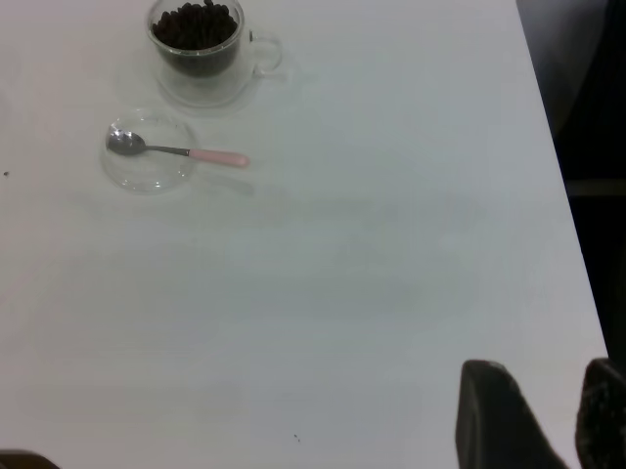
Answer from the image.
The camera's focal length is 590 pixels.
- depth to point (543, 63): 923mm
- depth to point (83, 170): 538mm
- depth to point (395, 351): 469mm
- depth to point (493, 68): 616mm
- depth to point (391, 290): 494mm
